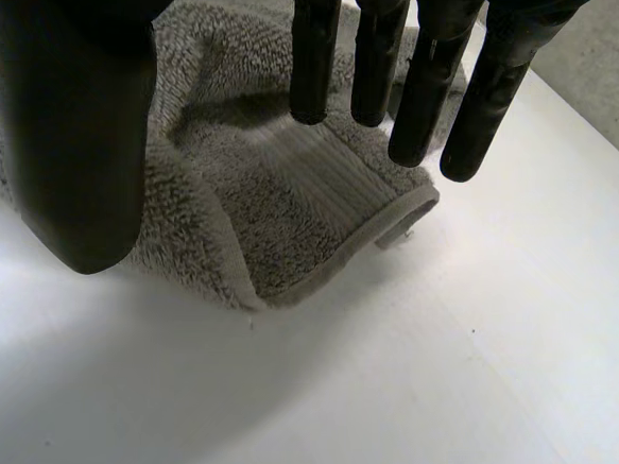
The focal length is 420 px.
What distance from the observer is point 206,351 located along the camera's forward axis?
140 millimetres

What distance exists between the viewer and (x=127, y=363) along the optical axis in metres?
0.129

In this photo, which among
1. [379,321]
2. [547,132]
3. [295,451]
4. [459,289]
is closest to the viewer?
[295,451]

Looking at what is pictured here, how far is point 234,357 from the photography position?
0.144 metres

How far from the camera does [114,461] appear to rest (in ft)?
0.377

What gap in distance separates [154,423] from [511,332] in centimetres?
18.3

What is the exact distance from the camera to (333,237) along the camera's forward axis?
0.590ft

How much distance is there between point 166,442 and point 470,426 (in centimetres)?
12.3

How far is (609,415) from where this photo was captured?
0.731ft

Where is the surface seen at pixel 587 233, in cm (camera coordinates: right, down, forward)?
(23.5, 0.1, 35.2)

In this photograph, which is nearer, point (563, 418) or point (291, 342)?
point (291, 342)

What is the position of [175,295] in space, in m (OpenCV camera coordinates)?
(-0.047, 0.022, 0.146)

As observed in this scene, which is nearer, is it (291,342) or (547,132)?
(291,342)

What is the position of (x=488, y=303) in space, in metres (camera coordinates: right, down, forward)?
(0.098, 0.039, 0.228)

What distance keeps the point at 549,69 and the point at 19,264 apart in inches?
28.10

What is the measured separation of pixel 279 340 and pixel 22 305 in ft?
0.274

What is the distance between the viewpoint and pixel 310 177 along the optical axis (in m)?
0.197

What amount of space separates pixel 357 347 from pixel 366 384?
0.048ft

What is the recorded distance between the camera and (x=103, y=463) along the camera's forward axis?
0.373 feet

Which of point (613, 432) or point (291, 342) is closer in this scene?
point (291, 342)

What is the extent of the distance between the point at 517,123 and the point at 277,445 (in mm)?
439

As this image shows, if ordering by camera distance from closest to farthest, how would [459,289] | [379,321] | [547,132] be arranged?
[379,321]
[459,289]
[547,132]

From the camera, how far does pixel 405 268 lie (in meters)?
0.211
